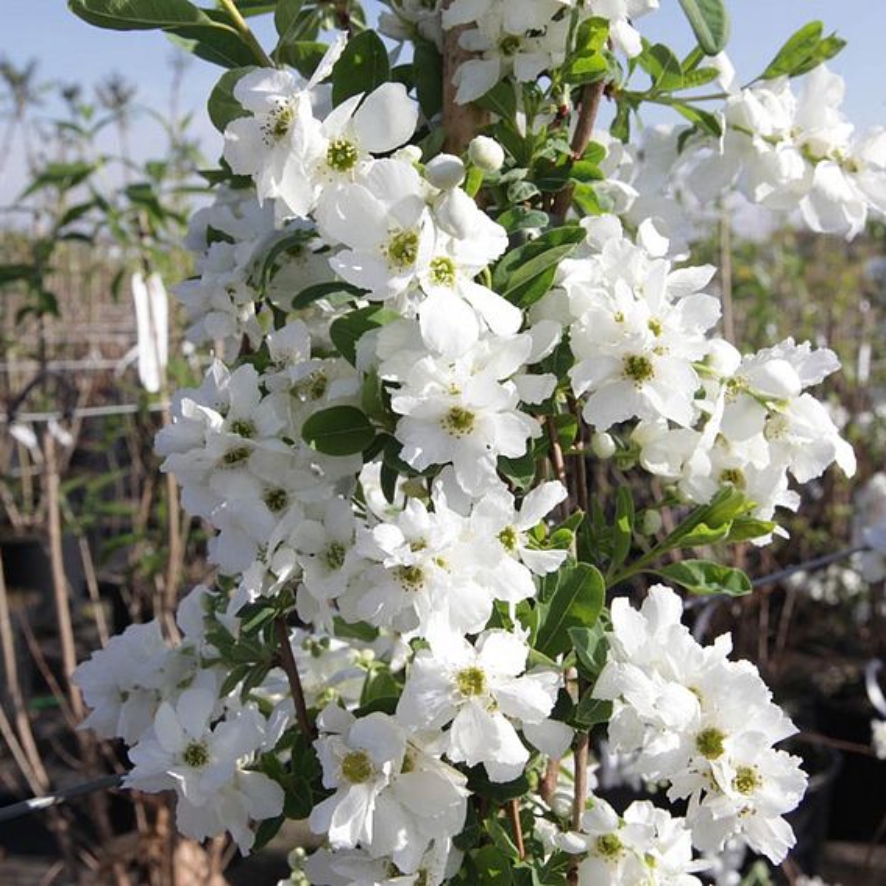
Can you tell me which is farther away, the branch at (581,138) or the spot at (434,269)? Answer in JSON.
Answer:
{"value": "branch at (581,138)"}
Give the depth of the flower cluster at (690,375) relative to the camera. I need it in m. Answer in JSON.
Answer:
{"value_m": 0.462}
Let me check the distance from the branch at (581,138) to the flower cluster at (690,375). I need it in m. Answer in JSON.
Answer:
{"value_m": 0.092}
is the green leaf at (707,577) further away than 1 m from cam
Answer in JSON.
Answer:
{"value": false}
